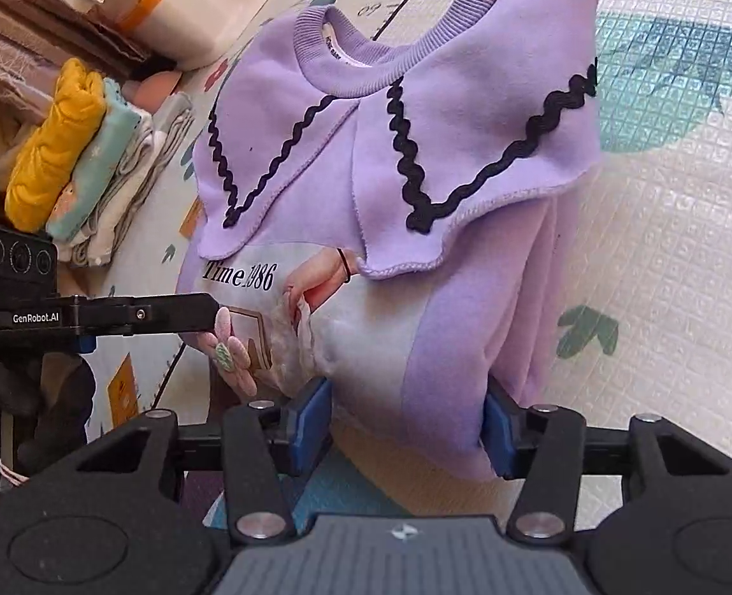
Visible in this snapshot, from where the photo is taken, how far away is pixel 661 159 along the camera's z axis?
0.513ft

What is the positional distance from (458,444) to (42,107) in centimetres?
80.4

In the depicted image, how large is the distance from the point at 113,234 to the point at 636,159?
584 mm

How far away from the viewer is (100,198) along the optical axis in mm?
511

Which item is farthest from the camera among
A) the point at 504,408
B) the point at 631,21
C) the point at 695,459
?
the point at 631,21

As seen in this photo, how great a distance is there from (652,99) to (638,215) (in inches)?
2.38

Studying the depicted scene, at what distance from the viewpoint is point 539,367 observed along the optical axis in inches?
6.13

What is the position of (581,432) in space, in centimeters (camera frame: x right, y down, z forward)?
(4.0, 2.6, 8.0)

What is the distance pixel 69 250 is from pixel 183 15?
363 millimetres

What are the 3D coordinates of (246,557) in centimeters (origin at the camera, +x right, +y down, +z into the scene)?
(-1.5, 3.3, 5.2)

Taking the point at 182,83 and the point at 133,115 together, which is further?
the point at 182,83

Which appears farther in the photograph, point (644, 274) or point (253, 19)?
point (253, 19)

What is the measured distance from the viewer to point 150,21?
1.837 feet

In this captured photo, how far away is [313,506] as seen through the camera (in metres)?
0.21

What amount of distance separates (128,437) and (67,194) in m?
0.53

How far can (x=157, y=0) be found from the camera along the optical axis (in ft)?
1.71

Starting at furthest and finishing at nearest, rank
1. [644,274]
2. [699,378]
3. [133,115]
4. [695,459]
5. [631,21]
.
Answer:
[133,115], [631,21], [644,274], [699,378], [695,459]

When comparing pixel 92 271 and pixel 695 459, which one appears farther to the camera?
pixel 92 271

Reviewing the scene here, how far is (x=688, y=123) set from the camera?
152mm

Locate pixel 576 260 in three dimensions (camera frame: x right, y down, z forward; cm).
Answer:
(8.0, -1.4, 16.9)

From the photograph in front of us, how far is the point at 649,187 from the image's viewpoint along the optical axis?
15.7cm

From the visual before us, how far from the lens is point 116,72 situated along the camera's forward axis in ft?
2.24

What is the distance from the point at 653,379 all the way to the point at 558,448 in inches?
3.37
